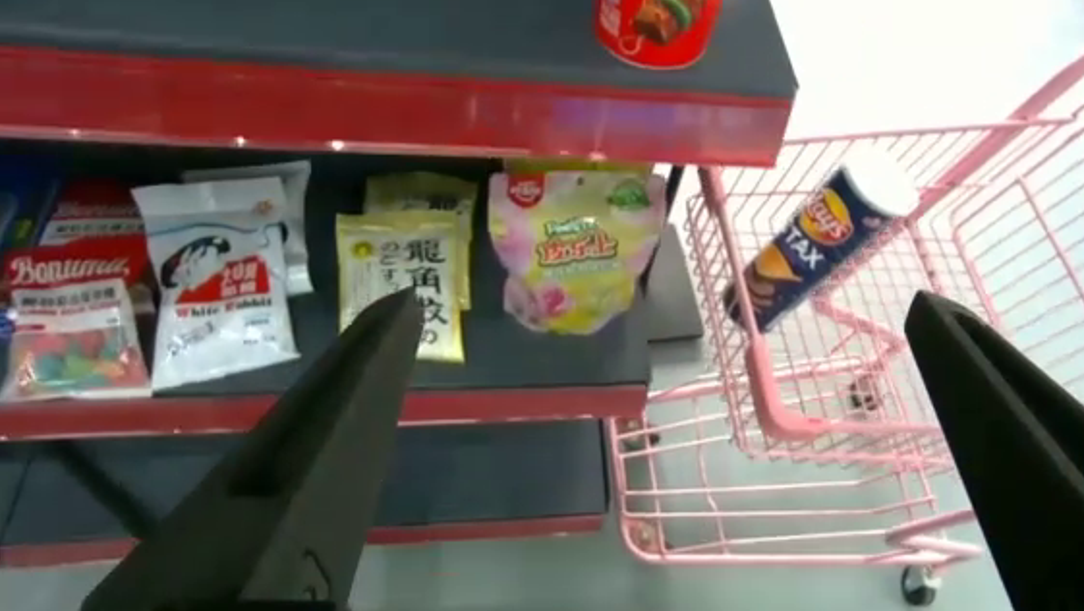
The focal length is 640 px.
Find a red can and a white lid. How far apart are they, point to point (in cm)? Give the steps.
Red can: pixel (656, 16), depth ≈ 30.3 cm
White lid: pixel (878, 178), depth ≈ 48.8 cm
Gap in the image plane ≈ 18.8 cm
Depth gap = 48.8 - 30.3 = 18.5 cm
Straight-line distance = sqrt(gap in the image plane^2 + depth gap^2) = sqrt(18.8^2 + 18.5^2) = 26.4 cm
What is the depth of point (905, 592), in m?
1.160
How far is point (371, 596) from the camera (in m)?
1.015
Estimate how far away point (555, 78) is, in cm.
31.4
